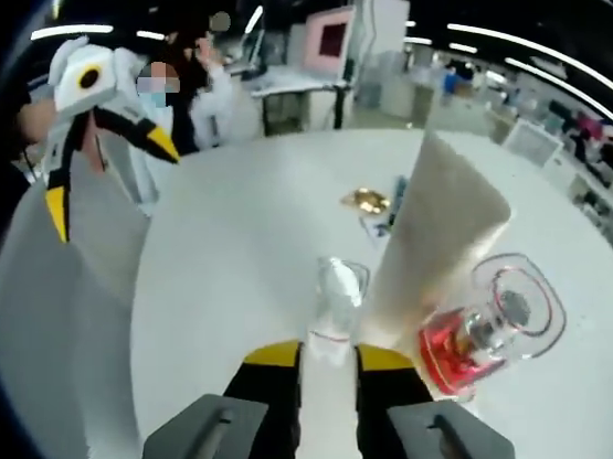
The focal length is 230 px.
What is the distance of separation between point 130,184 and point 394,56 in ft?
12.719

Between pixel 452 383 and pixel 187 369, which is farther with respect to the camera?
pixel 187 369

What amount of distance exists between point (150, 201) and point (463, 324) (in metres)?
0.889

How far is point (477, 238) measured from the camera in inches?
2.34

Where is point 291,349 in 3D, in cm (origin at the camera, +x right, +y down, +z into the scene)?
(-0.8, 5.4, 9.6)

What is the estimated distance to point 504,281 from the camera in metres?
0.055

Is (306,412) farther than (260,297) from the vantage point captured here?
No

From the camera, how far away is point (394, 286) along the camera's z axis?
109 millimetres

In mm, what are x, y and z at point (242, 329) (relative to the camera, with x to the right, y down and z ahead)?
(-65, 97, 210)

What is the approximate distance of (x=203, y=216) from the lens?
1.118 feet

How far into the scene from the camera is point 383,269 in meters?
0.124

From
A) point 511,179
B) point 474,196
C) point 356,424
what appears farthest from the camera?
point 511,179

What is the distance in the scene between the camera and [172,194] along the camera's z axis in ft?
1.299

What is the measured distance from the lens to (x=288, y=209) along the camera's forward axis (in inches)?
13.73

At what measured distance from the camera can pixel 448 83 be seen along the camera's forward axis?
2069mm

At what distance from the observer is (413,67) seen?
8.216 ft

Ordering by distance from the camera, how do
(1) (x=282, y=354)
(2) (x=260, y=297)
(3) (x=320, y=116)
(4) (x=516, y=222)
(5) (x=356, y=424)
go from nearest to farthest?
(1) (x=282, y=354)
(5) (x=356, y=424)
(2) (x=260, y=297)
(4) (x=516, y=222)
(3) (x=320, y=116)

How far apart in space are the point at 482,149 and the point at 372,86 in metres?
3.369

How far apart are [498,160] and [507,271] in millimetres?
805

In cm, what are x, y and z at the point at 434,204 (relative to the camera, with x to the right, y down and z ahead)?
(5.0, -1.0, 8.1)

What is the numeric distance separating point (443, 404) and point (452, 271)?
1.88 inches

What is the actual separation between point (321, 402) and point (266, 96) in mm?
615
